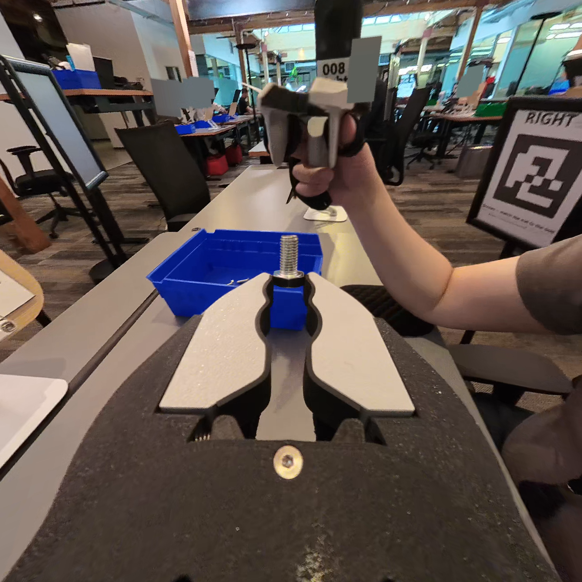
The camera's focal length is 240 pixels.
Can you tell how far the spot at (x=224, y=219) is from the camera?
99 cm

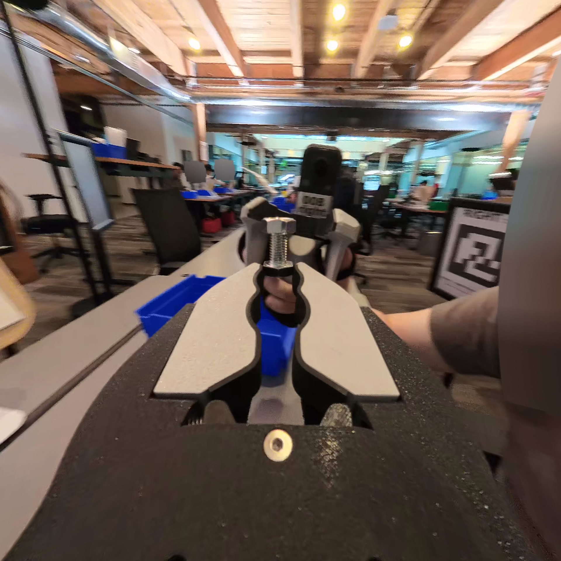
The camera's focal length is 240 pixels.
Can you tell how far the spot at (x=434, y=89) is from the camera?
466 cm

